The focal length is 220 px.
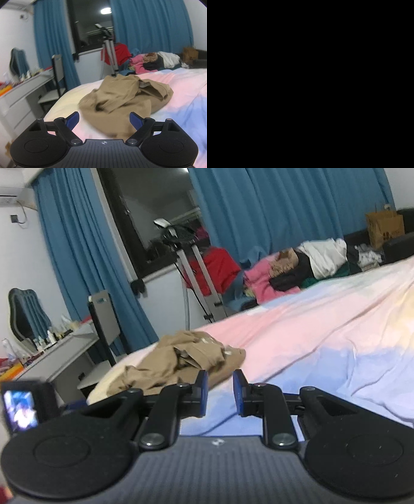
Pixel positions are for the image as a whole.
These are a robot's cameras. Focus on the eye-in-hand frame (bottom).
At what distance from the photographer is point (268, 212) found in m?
1.406

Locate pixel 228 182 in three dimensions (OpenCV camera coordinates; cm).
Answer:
(14.1, -108.7, 132.4)

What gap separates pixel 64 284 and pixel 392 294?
7.494 ft

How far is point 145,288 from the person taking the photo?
1794mm

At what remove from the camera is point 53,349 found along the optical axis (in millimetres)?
1203

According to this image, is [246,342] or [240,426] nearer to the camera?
[240,426]

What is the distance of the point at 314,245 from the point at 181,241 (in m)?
0.761

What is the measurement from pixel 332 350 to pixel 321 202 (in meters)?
1.515

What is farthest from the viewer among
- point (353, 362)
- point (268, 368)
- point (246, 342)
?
point (246, 342)

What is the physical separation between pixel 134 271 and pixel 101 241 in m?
0.406

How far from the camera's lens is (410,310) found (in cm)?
33.6

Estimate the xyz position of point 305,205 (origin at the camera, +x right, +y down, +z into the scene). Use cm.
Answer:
(72.1, -96.7, 134.3)

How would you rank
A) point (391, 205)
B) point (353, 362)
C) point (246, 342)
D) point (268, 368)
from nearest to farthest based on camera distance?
1. point (353, 362)
2. point (268, 368)
3. point (246, 342)
4. point (391, 205)

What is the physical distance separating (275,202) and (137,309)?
1.381 metres

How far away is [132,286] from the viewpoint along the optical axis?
176.8 cm

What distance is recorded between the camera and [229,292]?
148.4cm

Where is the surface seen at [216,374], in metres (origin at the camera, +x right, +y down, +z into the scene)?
(0.017, 0.073, 0.426)

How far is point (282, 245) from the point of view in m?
1.496

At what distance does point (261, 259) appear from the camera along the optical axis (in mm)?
1480

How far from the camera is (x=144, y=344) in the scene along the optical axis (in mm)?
1865

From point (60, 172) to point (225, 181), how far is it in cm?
159.7

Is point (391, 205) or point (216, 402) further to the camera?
point (391, 205)
